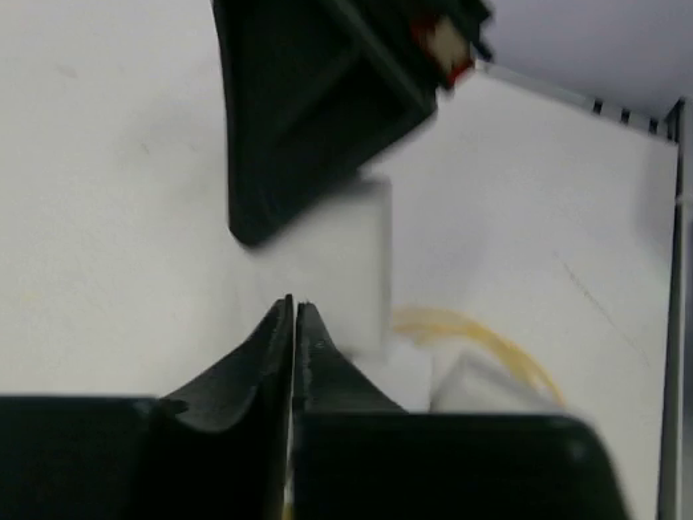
Q1. I need the actual distance from the spot at (360, 280) to the spot at (244, 373), not the on-screen one. Use a full sentence.
A1. A string stretched from the spot at (360, 280) to the spot at (244, 373) would measure 8.3 centimetres.

Q2. Can you tell how far the spot at (195, 288) is from the camera? Use a full sentence.
A2. The image puts the spot at (195, 288) at a depth of 32.7 centimetres.

Q3. From the camera, how far is the spot at (276, 179)? Use a full sentence.
A3. The distance from the camera to the spot at (276, 179) comes out to 15.5 centimetres.

